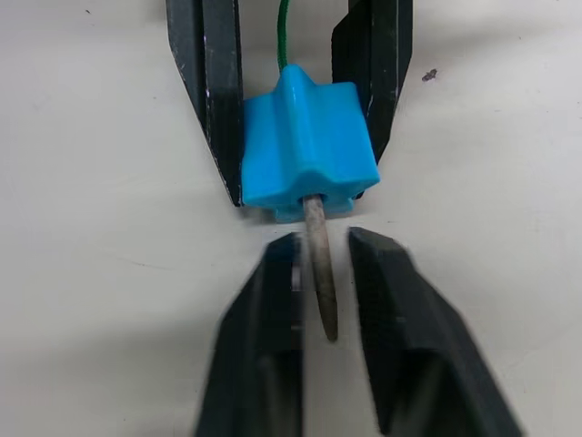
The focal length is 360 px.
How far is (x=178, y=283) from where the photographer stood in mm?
102

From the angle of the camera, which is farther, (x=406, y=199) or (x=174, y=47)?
(x=406, y=199)

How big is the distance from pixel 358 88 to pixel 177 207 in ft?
0.208

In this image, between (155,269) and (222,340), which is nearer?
(222,340)

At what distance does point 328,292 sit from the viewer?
0.094 metres

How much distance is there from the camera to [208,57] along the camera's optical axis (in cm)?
8.4

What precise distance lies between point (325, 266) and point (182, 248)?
0.139 feet

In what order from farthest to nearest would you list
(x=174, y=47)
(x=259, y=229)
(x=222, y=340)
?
(x=259, y=229)
(x=174, y=47)
(x=222, y=340)

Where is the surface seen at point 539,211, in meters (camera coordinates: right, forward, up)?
(0.083, 0.118, 0.001)

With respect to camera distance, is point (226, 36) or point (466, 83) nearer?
point (226, 36)

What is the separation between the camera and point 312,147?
84 mm

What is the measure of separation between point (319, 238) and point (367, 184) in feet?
0.063

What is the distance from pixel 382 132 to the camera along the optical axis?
9.9cm

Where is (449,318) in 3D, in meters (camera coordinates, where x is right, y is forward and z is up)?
(0.030, 0.067, -0.019)

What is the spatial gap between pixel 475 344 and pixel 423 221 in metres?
0.053

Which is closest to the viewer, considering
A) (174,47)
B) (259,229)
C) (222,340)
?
(222,340)

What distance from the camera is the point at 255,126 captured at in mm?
96

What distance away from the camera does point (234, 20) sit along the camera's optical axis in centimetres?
8.3

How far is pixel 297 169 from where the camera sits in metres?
0.084

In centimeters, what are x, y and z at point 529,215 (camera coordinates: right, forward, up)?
(7.9, 11.7, 0.0)

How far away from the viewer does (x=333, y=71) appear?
0.115 metres

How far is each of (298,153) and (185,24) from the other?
4.1cm
